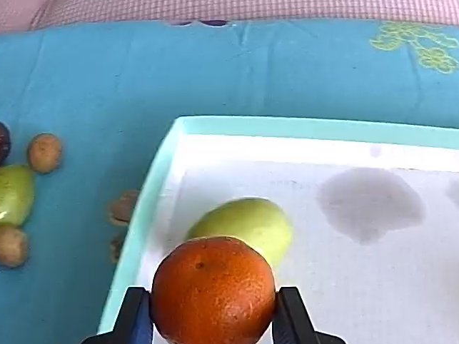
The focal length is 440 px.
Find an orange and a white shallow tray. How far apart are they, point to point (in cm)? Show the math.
Orange: at (211, 294), depth ≈ 10.6 cm
White shallow tray: at (437, 245), depth ≈ 20.9 cm
Offset across the image ≈ 12.2 cm
Depth offset = 20.9 − 10.6 = 10.3 cm
Distance = √(offset across the image² + depth offset²) = √(12.2² + 10.3²) = 16.0 cm
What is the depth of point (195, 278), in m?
0.109
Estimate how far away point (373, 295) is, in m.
0.197
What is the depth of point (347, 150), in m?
0.245
